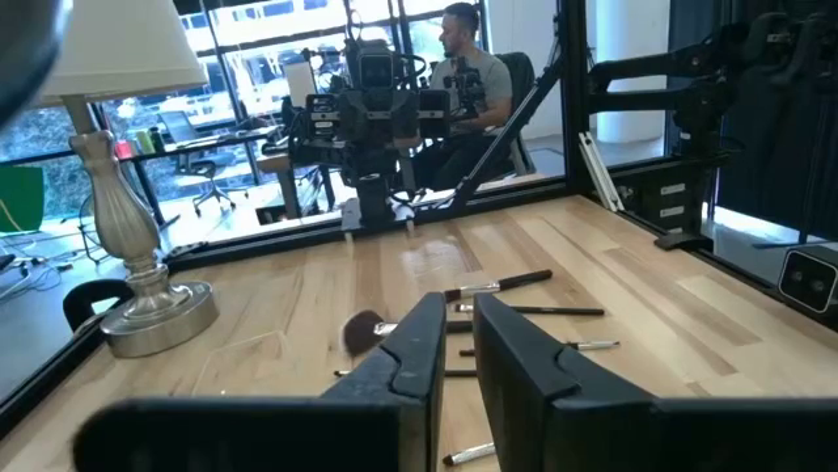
Quick one: is the lamp leftward of the tool tip? True or false?
True

Quick one: is the makeup brush at pixel 525,279 leftward of the tool tip? True or false?
False

To aim straight at the lamp, how far up or down in the tool frame should the gripper travel? Give it in m. Round it.
Up: 0.08 metres

After a 0.1 metres push forward along its pointing axis, is the end effector still shy of the lamp? True or false?
True

